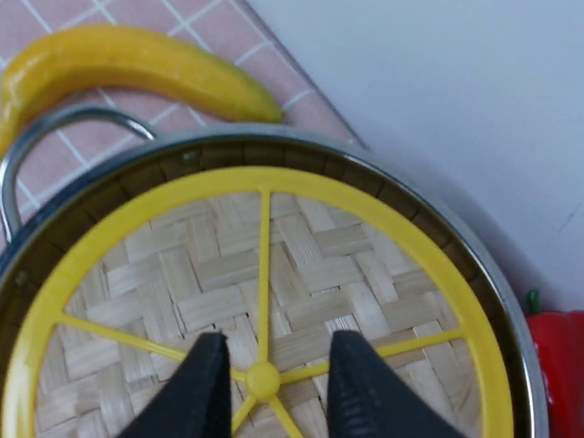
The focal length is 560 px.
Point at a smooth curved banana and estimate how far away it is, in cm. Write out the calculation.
Pixel: (84, 57)
Edge pixels: (0, 99), (235, 66)
Size in pixels = sqrt((235 - 0)^2 + (99 - 66)^2) = 237 px
Real size: about 16.7 cm
Depth = focal length * real size / size in pixels = 560 * 16.7 / 237 = 39.5 cm
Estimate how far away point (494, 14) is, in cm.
26.0
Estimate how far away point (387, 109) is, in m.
0.379
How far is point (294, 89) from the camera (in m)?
0.448
